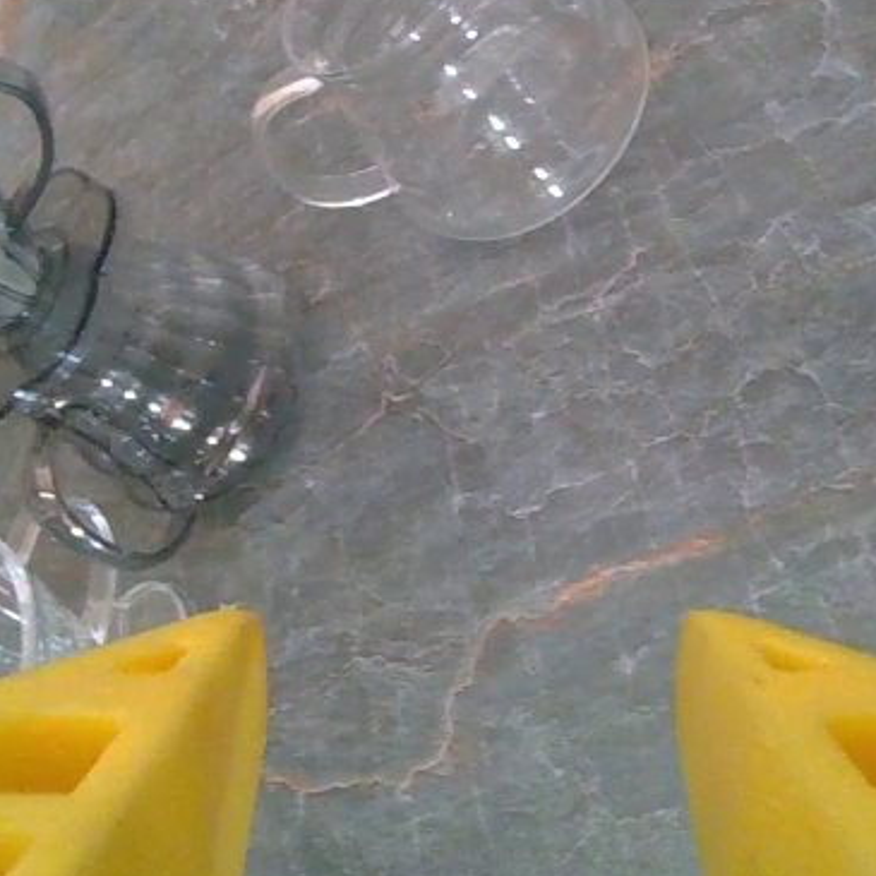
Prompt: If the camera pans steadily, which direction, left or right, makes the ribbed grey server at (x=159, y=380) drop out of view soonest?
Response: right

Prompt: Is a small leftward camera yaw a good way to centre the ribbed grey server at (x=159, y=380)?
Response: yes

